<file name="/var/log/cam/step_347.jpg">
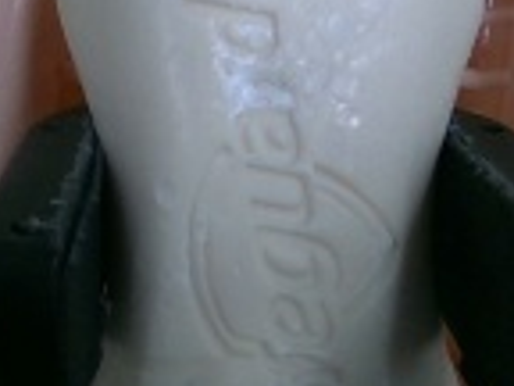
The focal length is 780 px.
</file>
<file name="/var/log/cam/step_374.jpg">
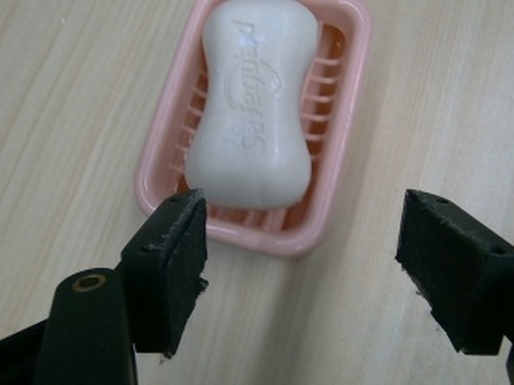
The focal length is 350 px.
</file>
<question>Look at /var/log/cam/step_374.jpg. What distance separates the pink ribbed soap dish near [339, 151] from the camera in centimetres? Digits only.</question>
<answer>14.2</answer>
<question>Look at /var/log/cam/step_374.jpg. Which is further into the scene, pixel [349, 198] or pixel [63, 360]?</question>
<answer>pixel [349, 198]</answer>
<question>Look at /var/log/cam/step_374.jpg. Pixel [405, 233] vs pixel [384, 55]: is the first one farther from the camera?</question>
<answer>no</answer>
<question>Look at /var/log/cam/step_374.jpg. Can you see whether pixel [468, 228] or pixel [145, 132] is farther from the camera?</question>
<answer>pixel [145, 132]</answer>
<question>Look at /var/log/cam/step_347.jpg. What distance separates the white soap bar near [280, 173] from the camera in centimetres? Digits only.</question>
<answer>7.4</answer>
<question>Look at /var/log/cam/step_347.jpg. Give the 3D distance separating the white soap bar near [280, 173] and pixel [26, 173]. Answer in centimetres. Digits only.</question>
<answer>2.6</answer>
